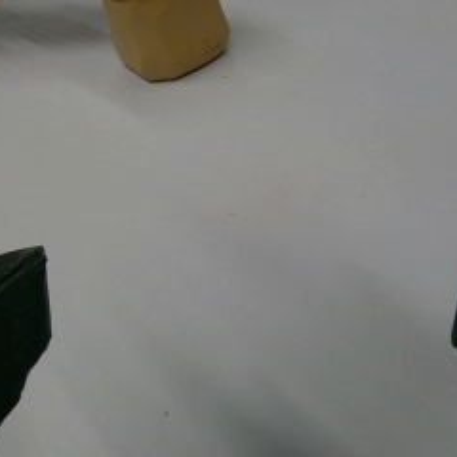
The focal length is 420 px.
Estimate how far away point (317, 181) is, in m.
0.21
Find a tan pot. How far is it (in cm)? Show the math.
Position in the image: (168, 33)
Opposite edges: (113, 39), (227, 39)
Size in pixels = 227 − 113 = 114 px
True size ≈ 8.0 cm
Depth = focal length × true size / size in pixels = 420 × 8.0 / 114 = 29.5 cm
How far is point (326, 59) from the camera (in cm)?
28.1
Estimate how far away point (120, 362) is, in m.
0.16
